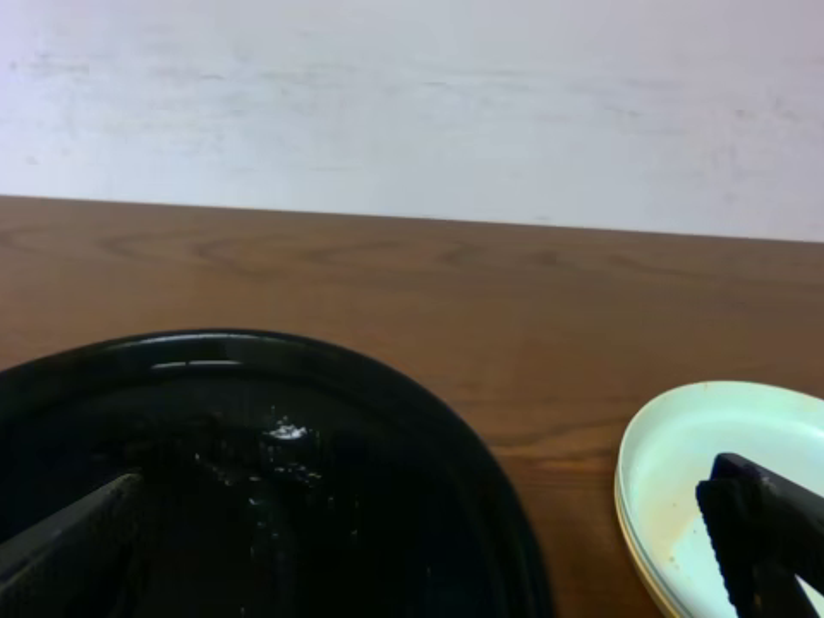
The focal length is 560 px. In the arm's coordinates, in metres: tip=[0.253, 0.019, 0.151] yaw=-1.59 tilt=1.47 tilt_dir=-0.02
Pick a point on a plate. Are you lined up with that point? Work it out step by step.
Plate: at (802, 436)
Where the gripper would land if lowered straight down: below the picture
Error right in the picture ~ 0.230 m
Error up in the picture ~ 0.176 m
Picture right, in the arm's axes = (cos(yaw), sin(yaw)) = (cos(-1.59), sin(-1.59)) = (-0.019, -1.000)
Picture up, in the arm's axes = (-sin(yaw), cos(yaw)) = (1.000, -0.019)
Move = error right * picture right + error up * picture up = 0.230 * (-0.019, -1.000) + 0.176 * (1.000, -0.019) = (0.172, -0.233) m
New position = tip + move = (0.253, 0.019) + (0.172, -0.233) = (0.425, -0.214) m
Distance to move = sqrt(0.172**2 + (-0.233)**2) = 0.290 m
Lined up (within 0.02 m)? 0.290 >= 0.02, so no
